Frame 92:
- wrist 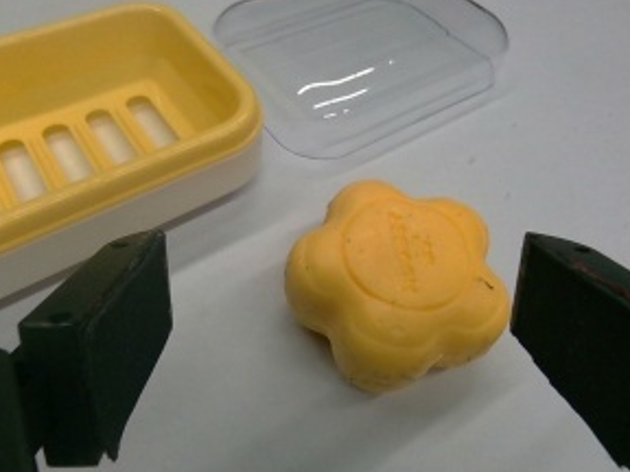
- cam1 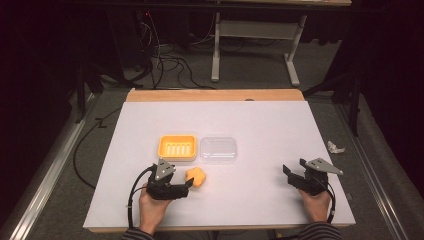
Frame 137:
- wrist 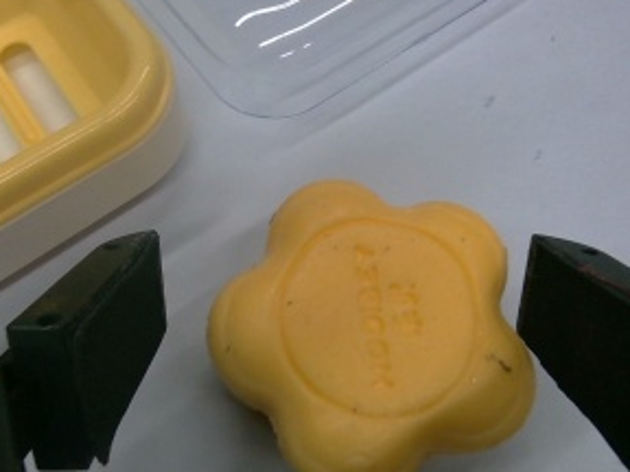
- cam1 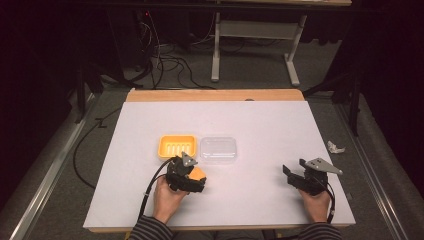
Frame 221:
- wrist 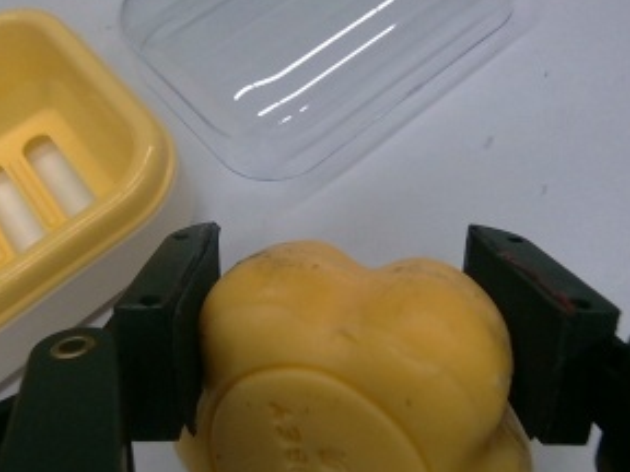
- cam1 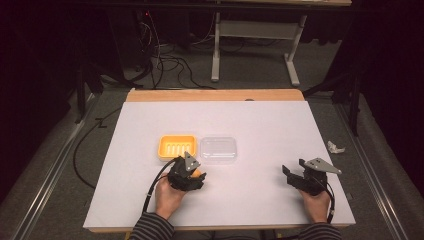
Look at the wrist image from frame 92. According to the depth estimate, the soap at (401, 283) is 129 millimetres from the camera.
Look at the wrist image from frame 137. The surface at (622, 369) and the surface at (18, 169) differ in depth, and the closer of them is the surface at (622, 369).
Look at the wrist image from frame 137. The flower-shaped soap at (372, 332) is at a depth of 87 millimetres.
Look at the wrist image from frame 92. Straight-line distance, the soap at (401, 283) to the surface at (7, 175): 149 millimetres.
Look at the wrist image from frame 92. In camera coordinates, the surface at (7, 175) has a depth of 172 millimetres.
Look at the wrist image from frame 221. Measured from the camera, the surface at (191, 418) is 74 millimetres away.
